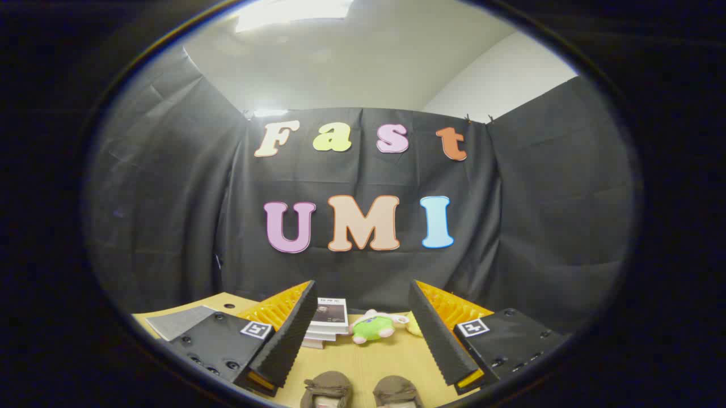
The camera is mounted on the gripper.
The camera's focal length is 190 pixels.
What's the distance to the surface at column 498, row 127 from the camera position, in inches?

It's about 35.4 inches away.

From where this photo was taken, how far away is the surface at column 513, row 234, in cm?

Maybe 80.9 centimetres.

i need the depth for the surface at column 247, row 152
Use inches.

Depth: 39.7 inches.

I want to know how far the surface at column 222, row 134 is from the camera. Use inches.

Its depth is about 33.4 inches.

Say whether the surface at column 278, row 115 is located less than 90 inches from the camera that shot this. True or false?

true

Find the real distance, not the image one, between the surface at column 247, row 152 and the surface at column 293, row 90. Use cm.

Around 79.2 centimetres.

